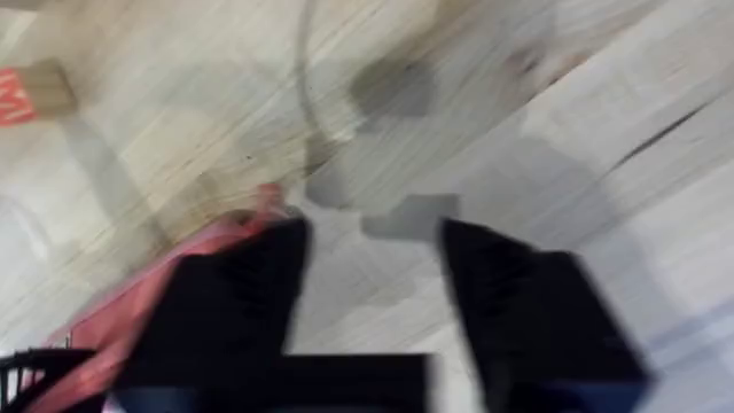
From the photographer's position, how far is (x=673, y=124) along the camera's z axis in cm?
22.6

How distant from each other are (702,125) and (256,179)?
0.846 feet

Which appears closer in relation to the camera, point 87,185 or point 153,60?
point 153,60

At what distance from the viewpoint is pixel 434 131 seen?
0.806 ft

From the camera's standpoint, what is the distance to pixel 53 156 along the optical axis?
0.954ft

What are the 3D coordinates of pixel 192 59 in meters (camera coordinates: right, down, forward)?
(-0.109, -0.086, 0.254)

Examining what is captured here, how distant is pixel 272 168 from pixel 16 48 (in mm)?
182

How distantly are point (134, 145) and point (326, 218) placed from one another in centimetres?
13.7

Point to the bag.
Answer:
(139, 303)

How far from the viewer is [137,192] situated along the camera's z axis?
0.289m

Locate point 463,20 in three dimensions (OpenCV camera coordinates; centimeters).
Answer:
(4.9, -9.7, 22.4)

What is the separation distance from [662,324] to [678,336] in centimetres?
1.4

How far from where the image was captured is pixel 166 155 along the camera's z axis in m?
0.277

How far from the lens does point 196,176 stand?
27.9cm

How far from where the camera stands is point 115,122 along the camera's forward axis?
275 millimetres

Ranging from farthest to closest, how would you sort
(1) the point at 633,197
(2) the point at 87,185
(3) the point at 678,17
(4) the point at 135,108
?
(2) the point at 87,185
(4) the point at 135,108
(1) the point at 633,197
(3) the point at 678,17

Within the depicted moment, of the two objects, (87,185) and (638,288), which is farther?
(87,185)

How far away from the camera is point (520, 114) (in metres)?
0.236
